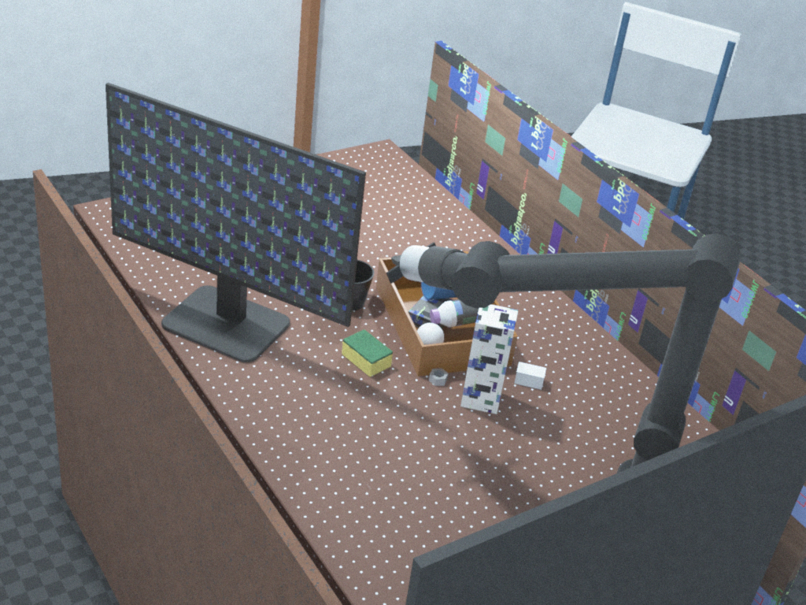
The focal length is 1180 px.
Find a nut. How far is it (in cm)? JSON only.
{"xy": [441, 377], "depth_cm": 229.3}
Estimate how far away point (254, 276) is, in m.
2.271
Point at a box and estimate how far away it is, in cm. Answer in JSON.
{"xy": [489, 358], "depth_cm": 217.6}
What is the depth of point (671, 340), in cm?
191.9
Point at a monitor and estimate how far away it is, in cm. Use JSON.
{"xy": [234, 220], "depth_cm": 221.9}
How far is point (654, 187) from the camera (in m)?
4.859
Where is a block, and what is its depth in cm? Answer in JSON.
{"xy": [530, 376], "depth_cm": 231.0}
